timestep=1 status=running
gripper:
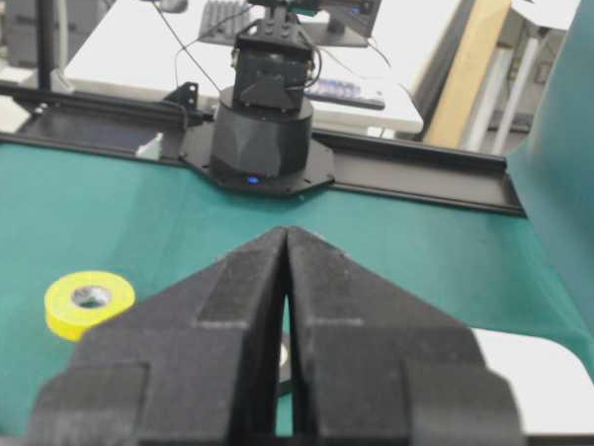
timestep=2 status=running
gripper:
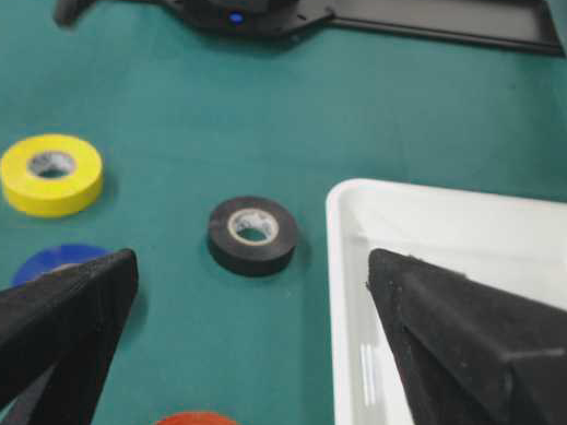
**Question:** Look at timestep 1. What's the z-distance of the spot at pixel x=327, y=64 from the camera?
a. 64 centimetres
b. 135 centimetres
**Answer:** b

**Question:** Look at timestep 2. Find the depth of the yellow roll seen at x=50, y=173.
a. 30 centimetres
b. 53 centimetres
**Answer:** b

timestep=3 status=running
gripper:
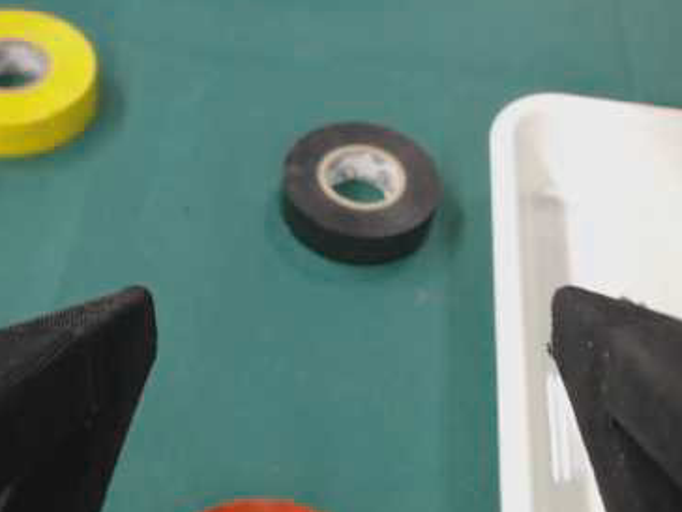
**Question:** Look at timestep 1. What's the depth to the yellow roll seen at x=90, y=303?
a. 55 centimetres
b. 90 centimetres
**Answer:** a

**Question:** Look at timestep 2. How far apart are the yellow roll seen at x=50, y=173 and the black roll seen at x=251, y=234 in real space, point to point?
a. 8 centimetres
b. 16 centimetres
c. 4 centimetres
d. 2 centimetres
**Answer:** b

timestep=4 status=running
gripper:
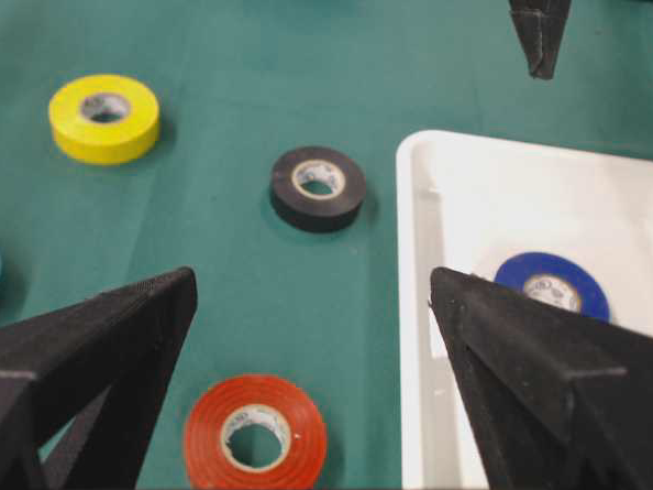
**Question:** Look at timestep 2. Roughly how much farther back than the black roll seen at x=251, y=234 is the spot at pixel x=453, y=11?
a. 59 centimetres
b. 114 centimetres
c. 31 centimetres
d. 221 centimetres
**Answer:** c

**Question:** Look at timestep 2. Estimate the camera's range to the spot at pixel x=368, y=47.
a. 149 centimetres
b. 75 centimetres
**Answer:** b

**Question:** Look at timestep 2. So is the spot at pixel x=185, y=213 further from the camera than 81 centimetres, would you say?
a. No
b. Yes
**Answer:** a

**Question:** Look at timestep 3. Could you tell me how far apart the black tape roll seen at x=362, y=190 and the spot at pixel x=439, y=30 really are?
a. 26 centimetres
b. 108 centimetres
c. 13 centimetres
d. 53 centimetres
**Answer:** c

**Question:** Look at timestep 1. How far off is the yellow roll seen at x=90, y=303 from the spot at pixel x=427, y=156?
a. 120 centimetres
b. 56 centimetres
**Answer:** b

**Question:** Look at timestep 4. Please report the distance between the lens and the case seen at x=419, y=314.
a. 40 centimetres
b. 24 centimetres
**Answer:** a

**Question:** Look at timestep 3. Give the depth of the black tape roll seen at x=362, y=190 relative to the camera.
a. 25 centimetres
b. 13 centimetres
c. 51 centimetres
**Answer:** c

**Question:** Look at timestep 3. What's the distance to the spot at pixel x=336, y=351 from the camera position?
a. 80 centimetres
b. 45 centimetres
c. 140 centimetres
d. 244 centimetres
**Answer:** b

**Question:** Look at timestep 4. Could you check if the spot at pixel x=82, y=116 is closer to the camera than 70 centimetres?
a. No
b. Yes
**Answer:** b

